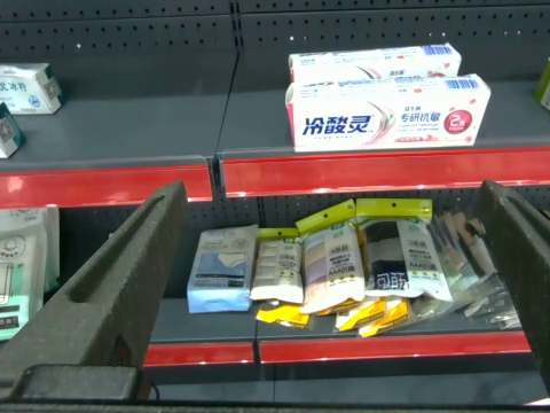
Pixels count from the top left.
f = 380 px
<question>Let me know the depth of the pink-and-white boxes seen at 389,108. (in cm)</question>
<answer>That's 33.7 cm.</answer>
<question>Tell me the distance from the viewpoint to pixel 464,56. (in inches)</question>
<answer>Looks like 21.6 in.</answer>
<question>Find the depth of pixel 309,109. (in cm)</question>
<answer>Around 34.0 cm.</answer>
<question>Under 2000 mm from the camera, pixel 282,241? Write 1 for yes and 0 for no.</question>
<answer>1</answer>
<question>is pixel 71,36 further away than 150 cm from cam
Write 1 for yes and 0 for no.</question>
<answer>0</answer>
